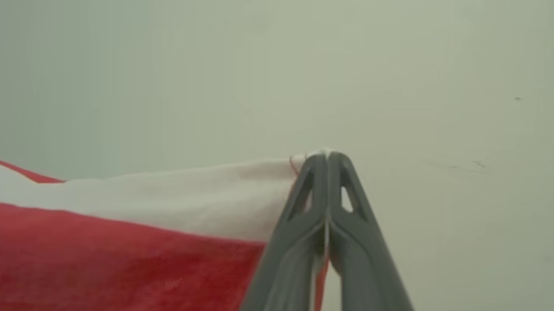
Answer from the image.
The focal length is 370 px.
The distance between the lens and the surface at (152, 265) is 12.5 centimeters.
Of the pair the surface at (115, 16) and the surface at (145, 278), the one farther out is the surface at (115, 16).
The surface at (484, 157) sits 47.3 centimeters from the camera.
The camera is separated from the surface at (37, 13) by 63.6 centimeters.
